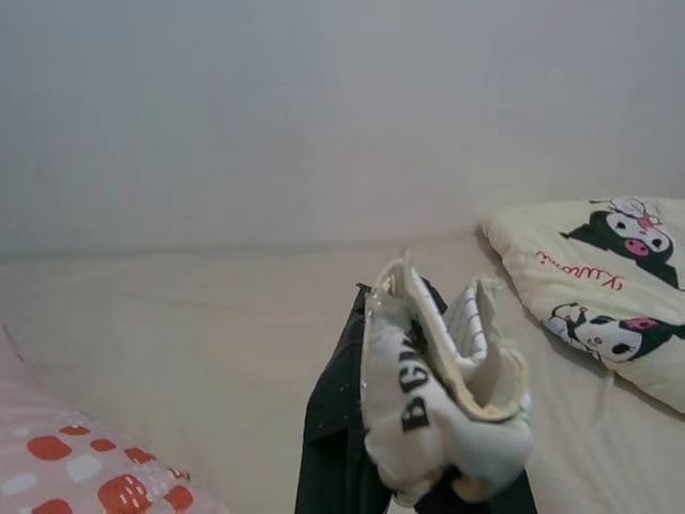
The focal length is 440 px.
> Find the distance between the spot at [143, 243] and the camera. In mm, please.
924 mm
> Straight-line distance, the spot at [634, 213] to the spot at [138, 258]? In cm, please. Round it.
103 cm
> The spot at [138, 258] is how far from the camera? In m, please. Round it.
0.91 m
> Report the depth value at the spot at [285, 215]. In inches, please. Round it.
36 in
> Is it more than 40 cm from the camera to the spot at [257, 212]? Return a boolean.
true
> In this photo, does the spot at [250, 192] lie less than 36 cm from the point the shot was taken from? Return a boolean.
false
